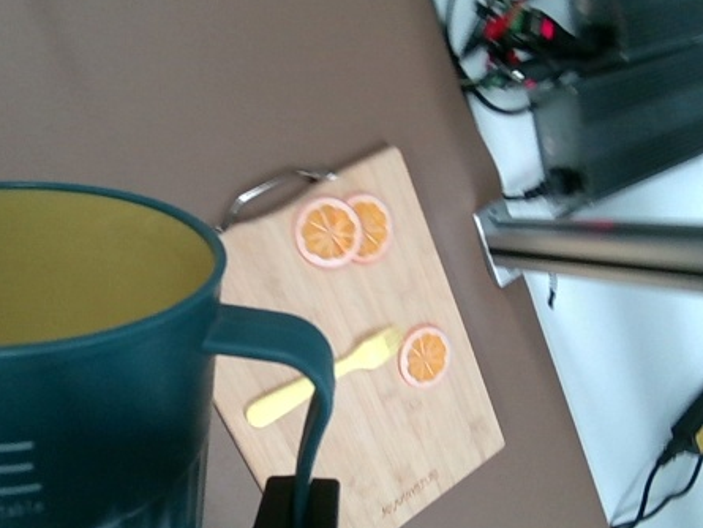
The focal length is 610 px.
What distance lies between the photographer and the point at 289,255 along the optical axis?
0.50 m

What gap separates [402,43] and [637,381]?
0.50 meters

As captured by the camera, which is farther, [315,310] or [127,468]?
[315,310]

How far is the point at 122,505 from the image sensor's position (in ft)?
0.35

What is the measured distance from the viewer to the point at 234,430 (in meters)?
0.49

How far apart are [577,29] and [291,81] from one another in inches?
12.77

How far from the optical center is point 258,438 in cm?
50.0

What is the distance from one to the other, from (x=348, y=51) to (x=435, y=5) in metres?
0.10

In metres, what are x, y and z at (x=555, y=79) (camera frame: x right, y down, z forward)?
(0.197, -0.177, 0.608)

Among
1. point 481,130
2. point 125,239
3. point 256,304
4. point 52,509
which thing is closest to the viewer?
point 52,509

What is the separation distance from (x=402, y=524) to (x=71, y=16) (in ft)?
1.67

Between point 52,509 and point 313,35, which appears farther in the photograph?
point 313,35

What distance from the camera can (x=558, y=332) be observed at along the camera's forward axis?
2.234ft

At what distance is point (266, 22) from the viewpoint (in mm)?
493

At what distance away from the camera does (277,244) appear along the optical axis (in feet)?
1.62

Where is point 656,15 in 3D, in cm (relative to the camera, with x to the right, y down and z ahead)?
(30.2, -24.5, 62.6)

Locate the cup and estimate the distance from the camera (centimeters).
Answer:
(5,394), 8.7 centimeters

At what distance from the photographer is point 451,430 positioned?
594mm
